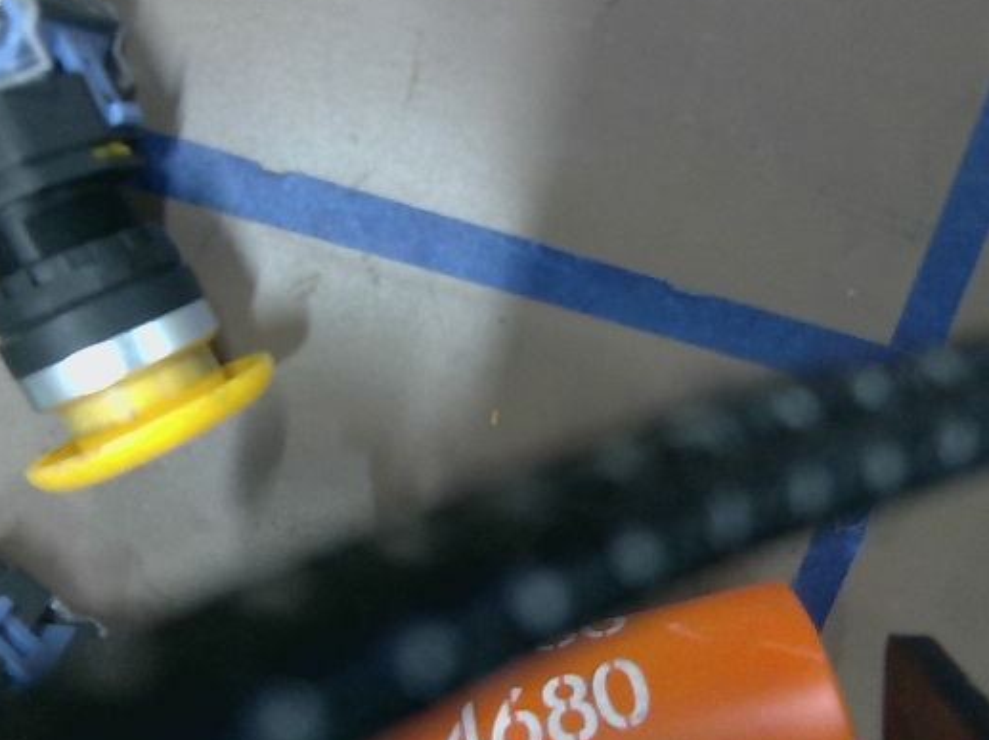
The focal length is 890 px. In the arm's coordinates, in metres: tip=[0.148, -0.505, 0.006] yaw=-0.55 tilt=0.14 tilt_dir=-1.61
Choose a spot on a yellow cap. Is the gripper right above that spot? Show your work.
Yellow cap: at (184, 394)
Where the gripper would land: (606, 660)
Offset right in the picture ≈ -0.063 m
Offset up in the picture ≈ 0.057 m
Picture right, in the arm's axes = (cos(yaw), sin(yaw)) = (cos(-0.55), sin(-0.55)) = (0.853, -0.523)
Picture up, in the arm's axes = (-sin(yaw), cos(yaw)) = (0.523, 0.853)
Move = offset right * picture right + offset up * picture up = -0.063 * (0.853, -0.523) + 0.057 * (0.523, 0.853) = (-0.024, 0.082) m
Target = tip + move = (0.148, -0.505) + (-0.024, 0.082) = (0.124, -0.423) m
Length of the move = sqrt((-0.024)^2 + 0.082^2) = 0.085 m
Lined up (within 0.02 m)? 0.085 >= 0.02, so no
